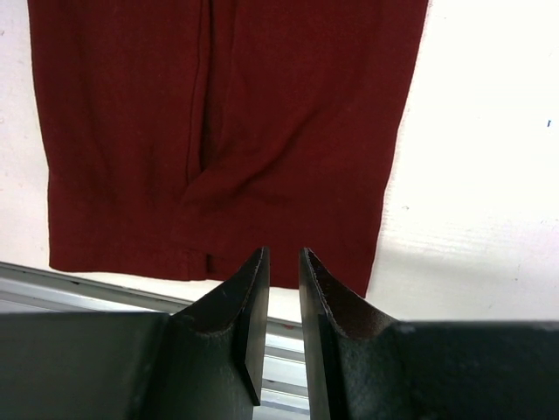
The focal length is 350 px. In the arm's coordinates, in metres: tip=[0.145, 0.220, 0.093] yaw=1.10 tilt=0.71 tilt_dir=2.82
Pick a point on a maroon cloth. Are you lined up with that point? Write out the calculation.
Maroon cloth: pixel (214, 130)
Spot straight below the gripper: (299, 221)
Gap right in the picture ≈ -0.053 m
Gap up in the picture ≈ 0.058 m
Picture right, in the arm's axes = (cos(yaw), sin(yaw)) = (cos(1.10), sin(1.10)) = (0.454, 0.891)
Picture up, in the arm's axes = (-sin(yaw), cos(yaw)) = (-0.891, 0.454)
Move = gap right × picture right + gap up × picture up = -0.053 × (0.454, 0.891) + 0.058 × (-0.891, 0.454) = (-0.076, -0.021) m
New position = tip + move = (0.145, 0.220) + (-0.076, -0.021) = (0.069, 0.199) m
Distance to move = √((-0.076)² + (-0.021)²) = 0.079 m
Lined up (within 0.02 m)? 0.079 ≥ 0.02, so no
